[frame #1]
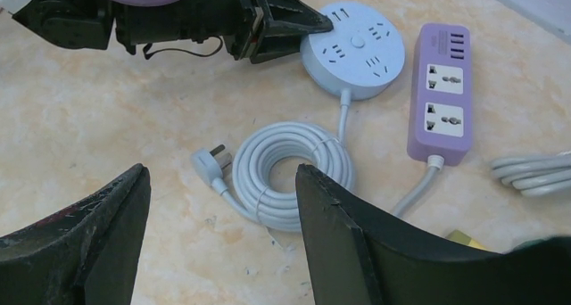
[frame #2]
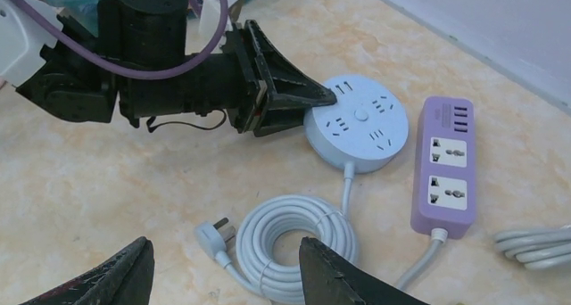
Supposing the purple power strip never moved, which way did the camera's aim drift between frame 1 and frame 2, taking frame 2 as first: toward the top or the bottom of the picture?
the bottom
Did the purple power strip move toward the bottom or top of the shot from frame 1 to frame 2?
bottom
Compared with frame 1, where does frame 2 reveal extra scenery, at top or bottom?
top
